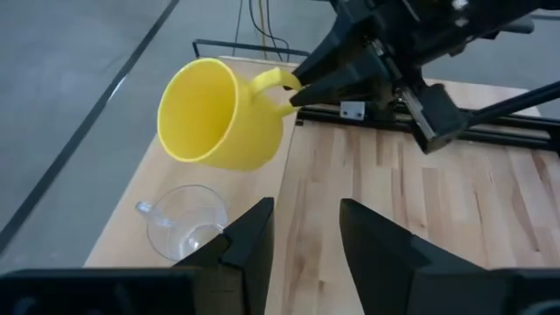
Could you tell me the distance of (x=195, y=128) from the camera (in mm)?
253

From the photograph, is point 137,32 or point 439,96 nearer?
point 439,96

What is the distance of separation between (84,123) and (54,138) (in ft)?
0.617

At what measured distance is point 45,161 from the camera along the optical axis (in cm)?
166.2

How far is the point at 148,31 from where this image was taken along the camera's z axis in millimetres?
2390

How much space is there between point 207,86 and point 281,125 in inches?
2.88

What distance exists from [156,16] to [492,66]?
2742 millimetres

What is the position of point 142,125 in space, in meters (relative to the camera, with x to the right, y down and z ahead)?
(-0.894, -0.222, 1.798)

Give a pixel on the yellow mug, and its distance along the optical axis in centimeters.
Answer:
[219,114], 26.2 centimeters

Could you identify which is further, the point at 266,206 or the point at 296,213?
the point at 296,213

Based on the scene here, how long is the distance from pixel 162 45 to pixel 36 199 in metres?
1.436

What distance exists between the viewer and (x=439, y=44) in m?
0.200

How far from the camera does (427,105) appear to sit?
0.593ft

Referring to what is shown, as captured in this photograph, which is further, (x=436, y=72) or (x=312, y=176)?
(x=436, y=72)

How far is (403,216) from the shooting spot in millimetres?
495

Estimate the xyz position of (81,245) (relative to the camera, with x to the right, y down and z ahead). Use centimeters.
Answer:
(-98.0, 41.5, 136.8)

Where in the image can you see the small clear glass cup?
[189,222]

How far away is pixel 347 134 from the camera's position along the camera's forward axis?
596mm

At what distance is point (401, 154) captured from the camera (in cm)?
56.7
